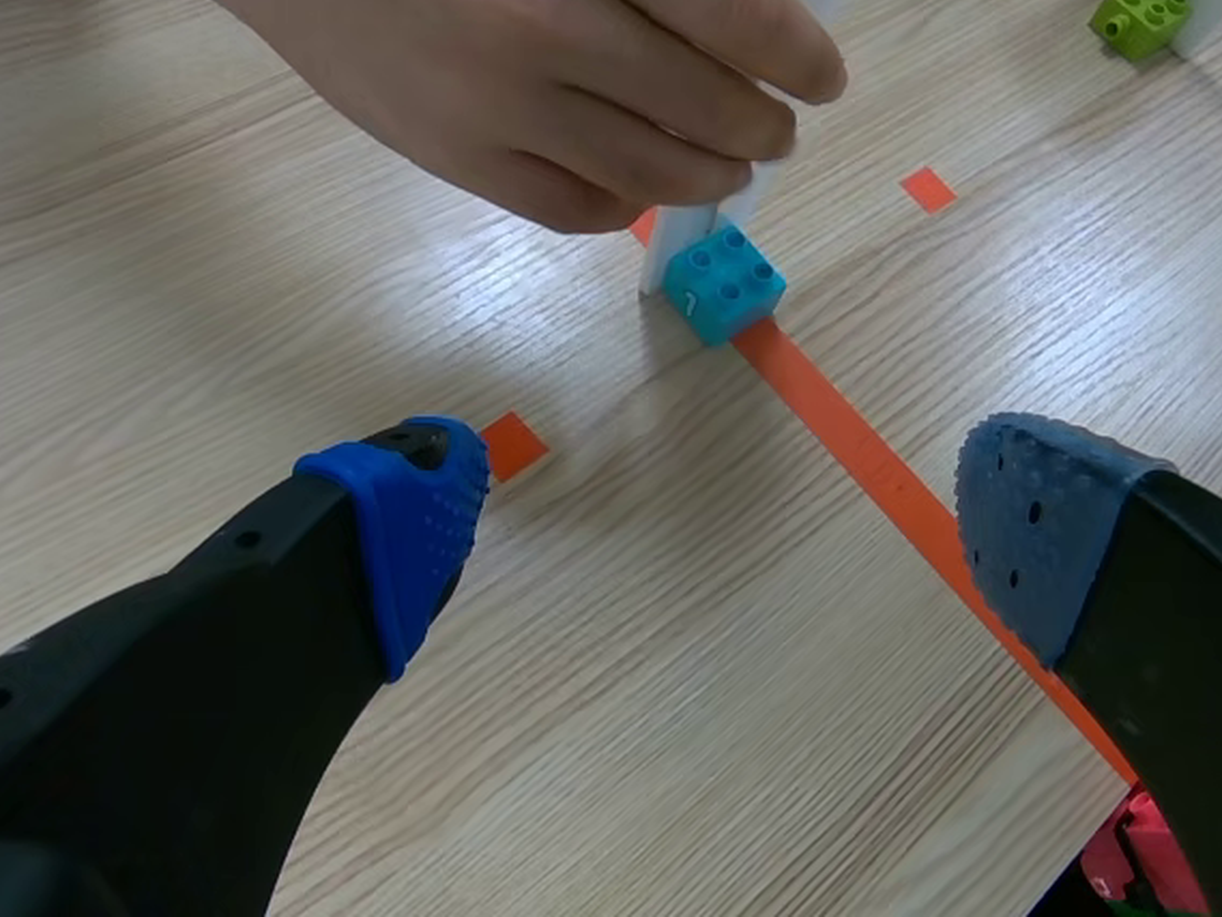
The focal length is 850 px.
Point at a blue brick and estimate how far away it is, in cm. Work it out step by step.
Position in the image: (722, 284)
Opposite edges: (692, 247), (755, 324)
Size in the image = √((755 − 692)² + (324 − 247)²) = 99 px
Real size ≈ 3.6 cm
Distance from the camera = focal length × real size ÷ size in the image = 850 × 3.6 ÷ 99 = 30.9 cm
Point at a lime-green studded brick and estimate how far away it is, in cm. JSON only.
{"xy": [1137, 20], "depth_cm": 40.0}
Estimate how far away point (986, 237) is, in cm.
35.1
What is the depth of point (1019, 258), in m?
0.349
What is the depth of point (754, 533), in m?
0.282
